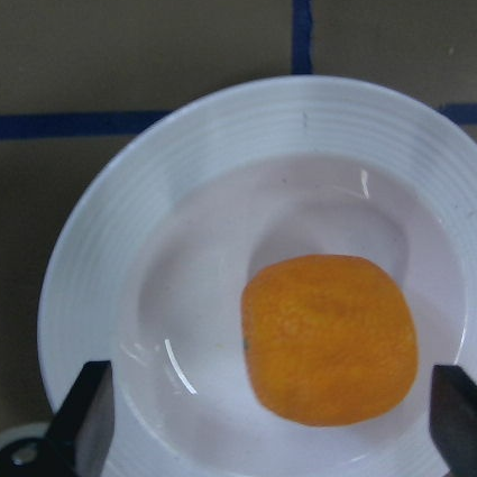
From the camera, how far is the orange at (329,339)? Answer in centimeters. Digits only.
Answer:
19.4
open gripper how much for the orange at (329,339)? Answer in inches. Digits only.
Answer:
2.6
